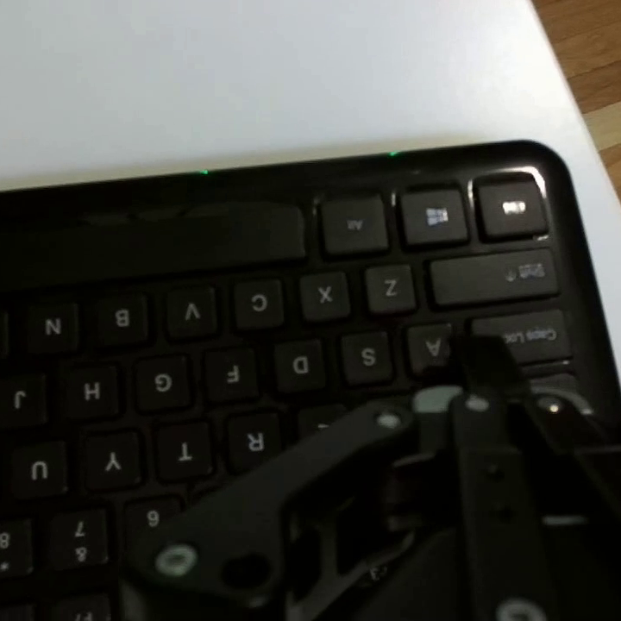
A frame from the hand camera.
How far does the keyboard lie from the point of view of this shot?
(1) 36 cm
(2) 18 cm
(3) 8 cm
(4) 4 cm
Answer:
2
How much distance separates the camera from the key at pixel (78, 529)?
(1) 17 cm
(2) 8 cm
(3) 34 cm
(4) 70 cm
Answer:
1
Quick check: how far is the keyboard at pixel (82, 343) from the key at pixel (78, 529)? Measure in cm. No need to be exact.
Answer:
5 cm
